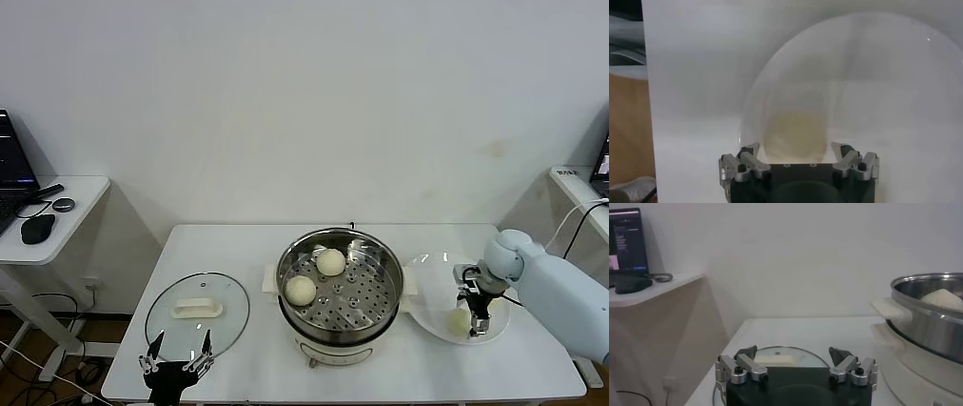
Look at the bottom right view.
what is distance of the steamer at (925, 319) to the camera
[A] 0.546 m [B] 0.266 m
[B] 0.266 m
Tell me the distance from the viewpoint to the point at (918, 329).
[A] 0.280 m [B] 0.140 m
[A] 0.280 m
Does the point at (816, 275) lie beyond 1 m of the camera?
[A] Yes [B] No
[B] No
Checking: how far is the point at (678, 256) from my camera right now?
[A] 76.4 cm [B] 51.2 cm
[A] 76.4 cm
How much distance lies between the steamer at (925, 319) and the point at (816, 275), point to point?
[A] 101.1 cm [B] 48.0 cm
[B] 48.0 cm
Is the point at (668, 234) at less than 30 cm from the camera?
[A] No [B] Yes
[A] No
